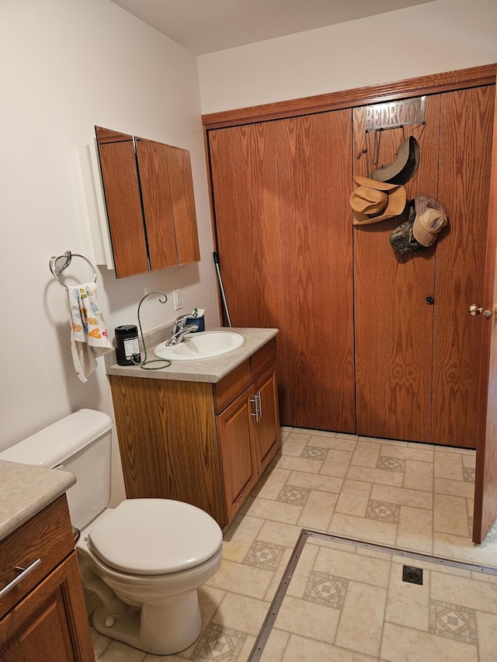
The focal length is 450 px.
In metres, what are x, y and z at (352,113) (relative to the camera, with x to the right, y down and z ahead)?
(0.58, -1.20, 2.49)

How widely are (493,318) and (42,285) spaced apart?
1682 millimetres

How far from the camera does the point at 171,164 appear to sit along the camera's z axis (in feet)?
7.61

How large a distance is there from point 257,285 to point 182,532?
1.75 metres

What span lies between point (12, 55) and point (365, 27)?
5.81 feet

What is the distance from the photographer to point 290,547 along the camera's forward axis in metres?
1.97

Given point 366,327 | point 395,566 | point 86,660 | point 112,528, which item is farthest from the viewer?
point 366,327

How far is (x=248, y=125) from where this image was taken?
2.72 metres

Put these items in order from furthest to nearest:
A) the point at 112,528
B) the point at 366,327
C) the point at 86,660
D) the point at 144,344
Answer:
1. the point at 366,327
2. the point at 144,344
3. the point at 112,528
4. the point at 86,660

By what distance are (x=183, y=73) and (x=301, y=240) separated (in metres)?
1.17

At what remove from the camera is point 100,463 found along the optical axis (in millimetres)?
1639

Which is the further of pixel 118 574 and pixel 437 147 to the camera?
pixel 437 147

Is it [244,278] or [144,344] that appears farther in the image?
[244,278]

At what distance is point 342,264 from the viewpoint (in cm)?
268

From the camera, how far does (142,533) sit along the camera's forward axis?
1480mm

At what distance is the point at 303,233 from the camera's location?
2734 millimetres

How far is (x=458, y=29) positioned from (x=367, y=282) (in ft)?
4.32

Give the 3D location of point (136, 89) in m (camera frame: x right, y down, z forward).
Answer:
(-0.54, -1.16, 2.17)

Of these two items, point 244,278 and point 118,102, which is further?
point 244,278

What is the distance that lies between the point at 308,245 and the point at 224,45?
1.24 m

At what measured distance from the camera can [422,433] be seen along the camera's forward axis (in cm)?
275

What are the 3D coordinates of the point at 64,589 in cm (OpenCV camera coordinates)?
(-45, 64, 111)

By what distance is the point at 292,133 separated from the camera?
2.63 metres
